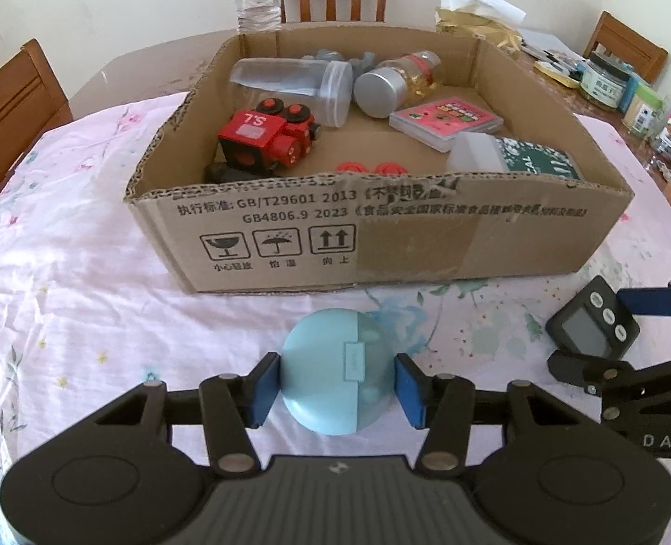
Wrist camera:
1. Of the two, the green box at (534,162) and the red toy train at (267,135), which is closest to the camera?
The green box is nearer the lens.
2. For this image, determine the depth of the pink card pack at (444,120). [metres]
That's 0.235 m.
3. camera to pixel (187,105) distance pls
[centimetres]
That's 17.7 cm.
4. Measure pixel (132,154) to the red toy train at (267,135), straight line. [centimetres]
They're about 15.9 cm apart.
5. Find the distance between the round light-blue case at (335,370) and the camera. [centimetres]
13.7 cm.
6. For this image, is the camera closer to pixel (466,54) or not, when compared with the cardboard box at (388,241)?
no
